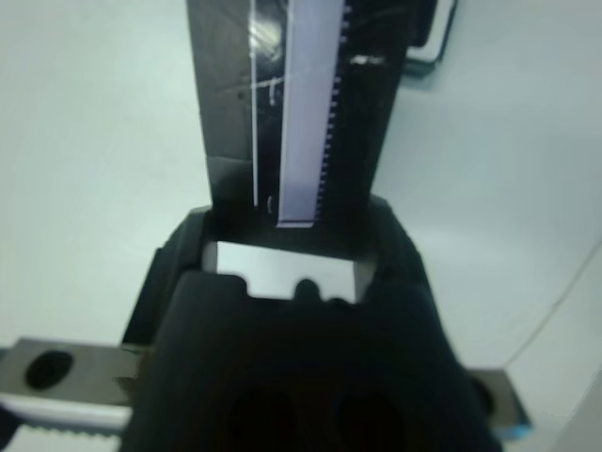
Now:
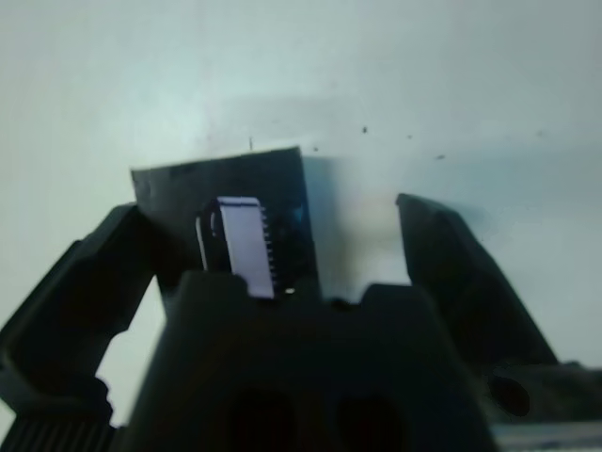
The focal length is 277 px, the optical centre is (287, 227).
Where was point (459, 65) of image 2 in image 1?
out of view
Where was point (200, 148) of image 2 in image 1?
out of view
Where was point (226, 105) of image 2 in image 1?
out of view
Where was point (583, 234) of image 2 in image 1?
out of view
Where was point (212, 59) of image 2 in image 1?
out of view
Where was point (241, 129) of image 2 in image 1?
out of view
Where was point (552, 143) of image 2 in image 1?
out of view
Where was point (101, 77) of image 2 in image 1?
out of view
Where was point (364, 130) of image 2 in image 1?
out of view
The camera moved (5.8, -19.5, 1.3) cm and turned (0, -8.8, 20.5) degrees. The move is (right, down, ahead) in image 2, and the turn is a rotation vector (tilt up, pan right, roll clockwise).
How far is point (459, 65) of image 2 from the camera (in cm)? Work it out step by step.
In image 1: out of view, so can't triangulate
Depth by eye ≈ 12.0 cm
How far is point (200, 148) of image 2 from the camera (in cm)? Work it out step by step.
In image 1: out of view, so can't triangulate
Depth by eye ≈ 14.0 cm
